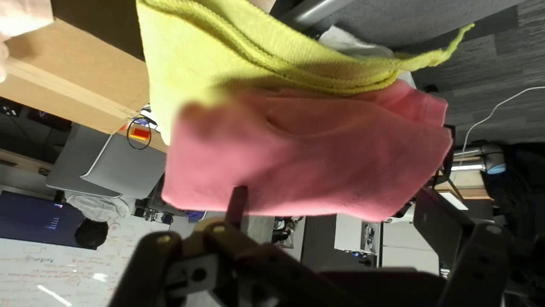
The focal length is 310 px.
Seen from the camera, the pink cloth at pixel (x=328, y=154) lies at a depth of 15 centimetres.
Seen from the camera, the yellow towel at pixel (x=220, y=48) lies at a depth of 18 centimetres.
